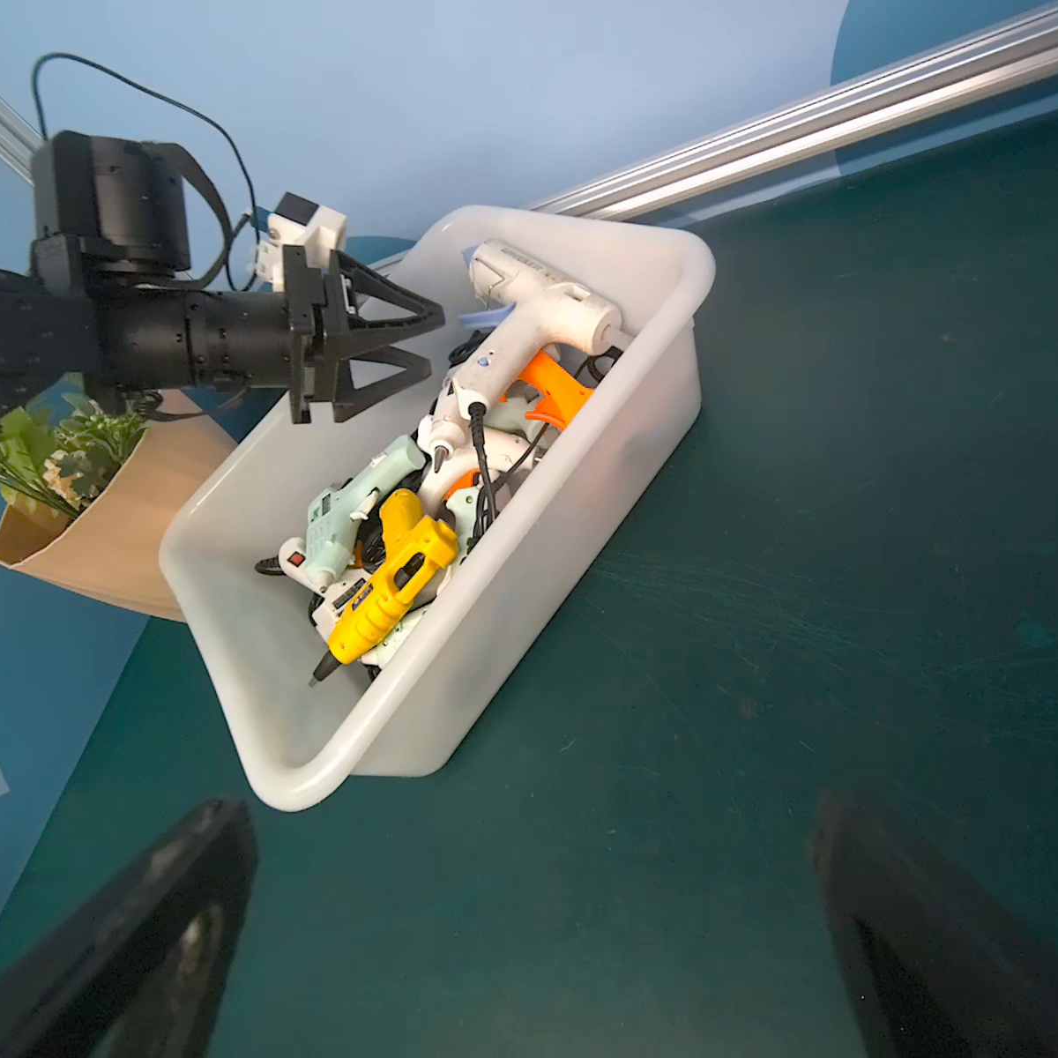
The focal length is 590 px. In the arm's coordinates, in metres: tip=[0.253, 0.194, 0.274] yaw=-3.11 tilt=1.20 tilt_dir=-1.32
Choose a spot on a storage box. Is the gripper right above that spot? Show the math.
Storage box: pixel (542, 594)
Going straight down, the gripper lands at: (791, 958)
Error right in the image: about -0.101 m
Error up in the image: about 0.184 m
Image right, in the arm's axes = (cos(yaw), sin(yaw)) = (cos(-3.11), sin(-3.11)) = (-1.000, -0.032)
Image up, in the arm's axes = (-sin(yaw), cos(yaw)) = (0.032, -1.000)
Move = error right * image right + error up * image up = -0.101 * (-1.000, -0.032) + 0.184 * (0.032, -1.000) = (0.107, -0.181) m
Target = tip + move = (0.253, 0.194) + (0.107, -0.181) = (0.360, 0.013) m
Length of the move = sqrt(0.107^2 + (-0.181)^2) = 0.210 m
Lined up (within 0.02 m)? 0.210 >= 0.02, so no
